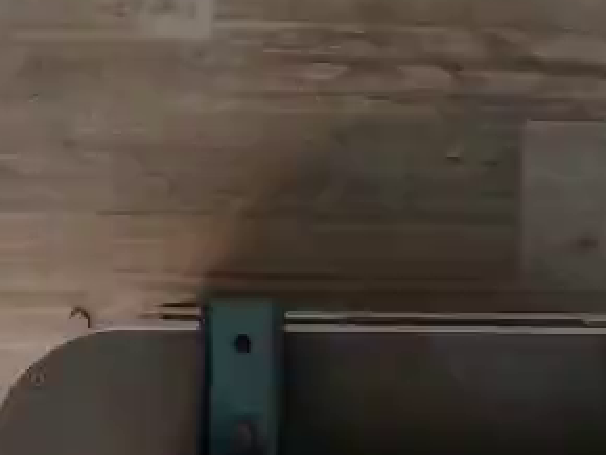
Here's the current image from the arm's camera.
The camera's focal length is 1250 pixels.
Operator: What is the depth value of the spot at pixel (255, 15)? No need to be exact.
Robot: 100 centimetres.
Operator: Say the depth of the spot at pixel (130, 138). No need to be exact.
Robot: 102 centimetres.
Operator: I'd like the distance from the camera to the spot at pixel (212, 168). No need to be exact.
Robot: 101 centimetres.
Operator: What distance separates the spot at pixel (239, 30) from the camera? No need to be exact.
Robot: 100 centimetres.
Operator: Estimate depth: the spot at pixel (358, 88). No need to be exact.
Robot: 100 centimetres.
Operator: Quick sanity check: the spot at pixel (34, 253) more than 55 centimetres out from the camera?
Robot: Yep.
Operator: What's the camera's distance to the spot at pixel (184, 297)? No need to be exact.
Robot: 102 centimetres.
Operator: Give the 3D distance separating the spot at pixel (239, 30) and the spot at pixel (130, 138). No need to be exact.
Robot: 12 centimetres.
